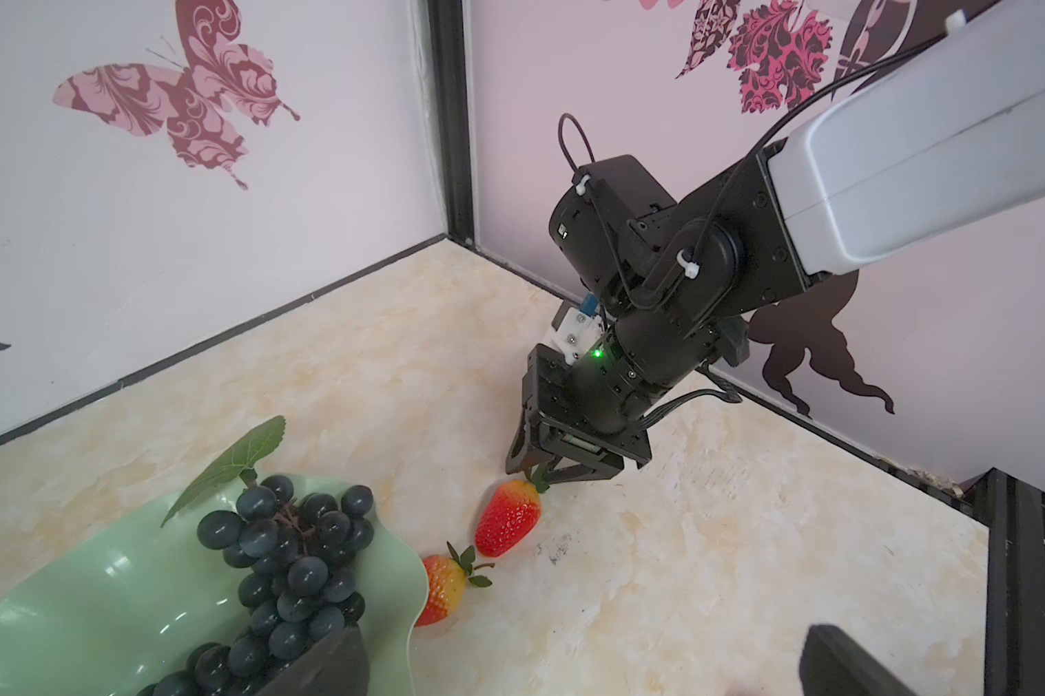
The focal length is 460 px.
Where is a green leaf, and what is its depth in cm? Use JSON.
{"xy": [233, 458], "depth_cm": 26.5}
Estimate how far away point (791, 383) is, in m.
0.55
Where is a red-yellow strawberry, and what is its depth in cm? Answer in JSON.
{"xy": [444, 589], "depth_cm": 30.2}
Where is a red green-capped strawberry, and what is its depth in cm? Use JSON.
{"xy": [510, 526], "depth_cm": 34.4}
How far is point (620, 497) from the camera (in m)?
0.40
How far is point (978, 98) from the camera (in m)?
0.13
